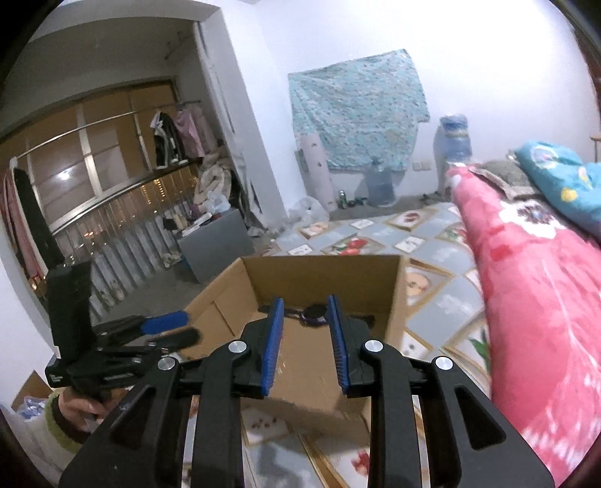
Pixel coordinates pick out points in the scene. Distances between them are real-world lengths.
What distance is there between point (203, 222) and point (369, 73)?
1.93 meters

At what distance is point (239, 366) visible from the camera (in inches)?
2.73

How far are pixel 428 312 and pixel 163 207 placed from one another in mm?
2802

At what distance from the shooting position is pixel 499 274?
28.6cm

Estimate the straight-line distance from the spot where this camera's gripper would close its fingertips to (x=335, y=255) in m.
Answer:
0.21

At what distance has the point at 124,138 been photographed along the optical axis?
187.2cm

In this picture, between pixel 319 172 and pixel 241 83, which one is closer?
pixel 241 83

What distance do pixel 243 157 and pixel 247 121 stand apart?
34.7cm

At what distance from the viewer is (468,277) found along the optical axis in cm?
32.3

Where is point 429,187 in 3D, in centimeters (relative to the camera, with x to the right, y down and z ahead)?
(116.0, -56.8, 191.6)

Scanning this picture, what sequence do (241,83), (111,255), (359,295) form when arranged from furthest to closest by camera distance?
(111,255), (241,83), (359,295)

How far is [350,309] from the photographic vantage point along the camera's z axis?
370 millimetres

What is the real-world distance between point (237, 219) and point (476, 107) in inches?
88.62

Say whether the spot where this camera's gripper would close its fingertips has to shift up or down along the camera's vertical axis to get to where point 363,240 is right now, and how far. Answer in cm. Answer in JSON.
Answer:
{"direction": "up", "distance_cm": 5.5}

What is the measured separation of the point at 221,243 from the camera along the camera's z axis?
1.71 metres

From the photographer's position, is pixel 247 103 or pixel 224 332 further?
pixel 247 103

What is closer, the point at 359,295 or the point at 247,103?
the point at 359,295

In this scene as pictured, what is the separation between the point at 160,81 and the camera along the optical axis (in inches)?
81.27

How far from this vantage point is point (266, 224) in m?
2.22

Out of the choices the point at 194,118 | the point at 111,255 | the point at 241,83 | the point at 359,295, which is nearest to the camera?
the point at 359,295

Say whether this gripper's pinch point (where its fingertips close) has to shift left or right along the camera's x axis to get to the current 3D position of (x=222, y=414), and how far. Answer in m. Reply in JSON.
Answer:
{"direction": "left", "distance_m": 0.024}

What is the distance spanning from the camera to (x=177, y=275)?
1.96 meters

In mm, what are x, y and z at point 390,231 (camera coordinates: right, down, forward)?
(220, -43, 587)

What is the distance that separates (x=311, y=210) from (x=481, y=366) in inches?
76.29

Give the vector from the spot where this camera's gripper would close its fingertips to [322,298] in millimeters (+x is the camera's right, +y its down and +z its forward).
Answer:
(24, 51, 258)

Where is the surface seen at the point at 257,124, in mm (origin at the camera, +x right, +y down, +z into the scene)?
(-422, -1035, 1721)

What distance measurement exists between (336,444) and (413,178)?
7.169ft
